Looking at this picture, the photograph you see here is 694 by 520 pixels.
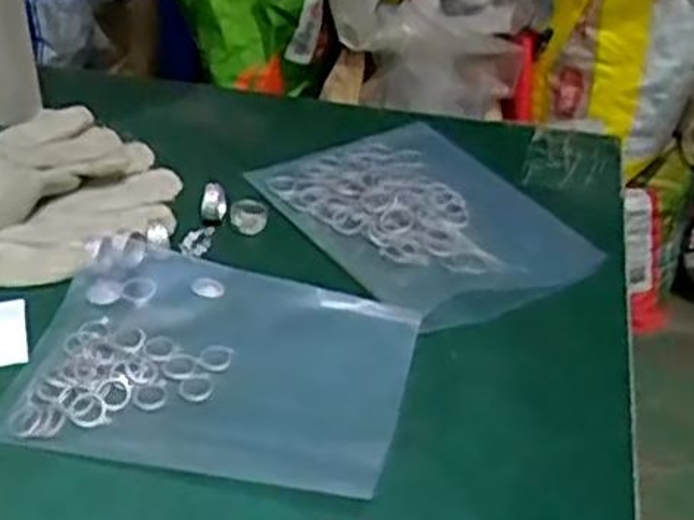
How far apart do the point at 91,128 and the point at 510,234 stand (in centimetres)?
30.9

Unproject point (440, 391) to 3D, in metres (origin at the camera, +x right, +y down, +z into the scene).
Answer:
(0.049, 0.070, 0.491)

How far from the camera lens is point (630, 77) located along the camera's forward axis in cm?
151.3

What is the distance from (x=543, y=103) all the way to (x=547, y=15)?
176mm

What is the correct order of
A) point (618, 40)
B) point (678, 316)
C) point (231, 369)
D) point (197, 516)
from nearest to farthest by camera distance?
point (197, 516) → point (231, 369) → point (618, 40) → point (678, 316)

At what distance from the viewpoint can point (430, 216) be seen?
0.60 metres

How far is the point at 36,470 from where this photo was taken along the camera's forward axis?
440mm

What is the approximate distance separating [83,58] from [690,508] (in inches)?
65.69

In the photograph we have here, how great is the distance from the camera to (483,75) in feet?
5.25

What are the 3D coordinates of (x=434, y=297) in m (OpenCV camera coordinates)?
(0.051, 0.022, 0.540)

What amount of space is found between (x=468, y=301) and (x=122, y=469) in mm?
217

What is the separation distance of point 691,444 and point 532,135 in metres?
0.93

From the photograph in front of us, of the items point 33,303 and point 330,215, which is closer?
point 33,303

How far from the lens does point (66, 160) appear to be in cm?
63.3

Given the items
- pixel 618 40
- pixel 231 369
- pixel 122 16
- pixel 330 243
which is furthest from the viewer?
pixel 122 16

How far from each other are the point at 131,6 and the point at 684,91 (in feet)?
3.73

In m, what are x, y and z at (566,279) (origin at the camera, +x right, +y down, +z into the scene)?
(0.129, 0.012, 0.551)

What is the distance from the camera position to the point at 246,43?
1.58m

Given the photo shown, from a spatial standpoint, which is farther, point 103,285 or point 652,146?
point 652,146

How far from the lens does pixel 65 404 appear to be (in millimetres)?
468

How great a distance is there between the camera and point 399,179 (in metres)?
0.64

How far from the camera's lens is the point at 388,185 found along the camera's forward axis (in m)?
0.63

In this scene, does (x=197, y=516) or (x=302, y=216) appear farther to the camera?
(x=302, y=216)
